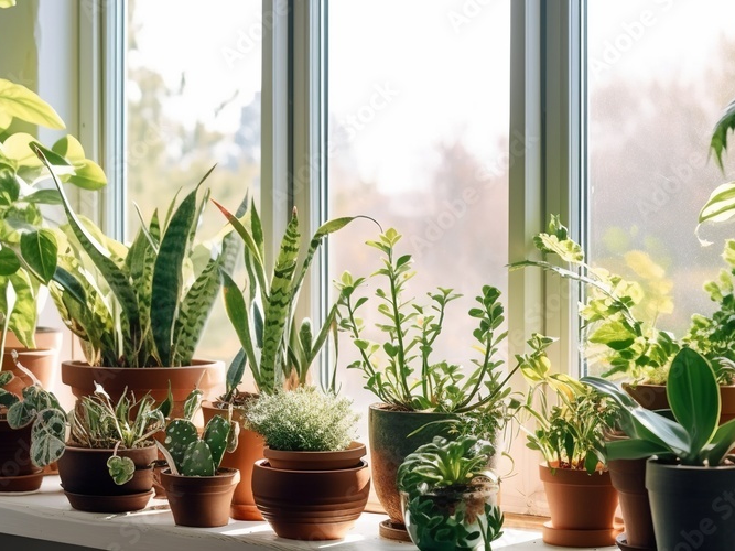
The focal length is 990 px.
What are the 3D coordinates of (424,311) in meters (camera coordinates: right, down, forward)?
(0.11, 0.07, 1.91)

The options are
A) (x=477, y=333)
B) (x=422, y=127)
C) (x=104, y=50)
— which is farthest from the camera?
(x=104, y=50)

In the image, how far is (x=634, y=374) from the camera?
1481 millimetres

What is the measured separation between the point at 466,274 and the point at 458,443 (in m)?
0.52

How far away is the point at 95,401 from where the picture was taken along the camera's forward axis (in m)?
1.79

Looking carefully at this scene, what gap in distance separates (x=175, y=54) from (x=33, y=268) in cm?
68

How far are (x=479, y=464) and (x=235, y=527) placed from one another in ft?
1.48

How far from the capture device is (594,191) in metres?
1.72

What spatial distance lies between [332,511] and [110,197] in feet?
3.58

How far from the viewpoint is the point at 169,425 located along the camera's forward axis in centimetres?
166

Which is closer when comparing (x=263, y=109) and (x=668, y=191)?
(x=668, y=191)

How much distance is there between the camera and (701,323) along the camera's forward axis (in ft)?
4.74

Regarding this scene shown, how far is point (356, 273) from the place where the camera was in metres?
1.99

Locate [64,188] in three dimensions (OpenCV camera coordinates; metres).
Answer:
(-0.69, -0.20, 2.29)

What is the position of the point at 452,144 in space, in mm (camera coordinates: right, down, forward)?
(157, -242, 1838)

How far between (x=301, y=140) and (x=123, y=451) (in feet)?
2.30

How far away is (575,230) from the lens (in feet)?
5.67

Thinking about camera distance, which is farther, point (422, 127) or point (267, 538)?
point (422, 127)

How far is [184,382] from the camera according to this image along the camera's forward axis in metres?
1.84

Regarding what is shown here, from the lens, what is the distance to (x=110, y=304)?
2.00 m

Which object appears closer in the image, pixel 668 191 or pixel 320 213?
pixel 668 191

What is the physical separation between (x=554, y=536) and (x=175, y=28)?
4.51 ft

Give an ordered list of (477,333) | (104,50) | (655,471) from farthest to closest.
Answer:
(104,50) > (477,333) > (655,471)
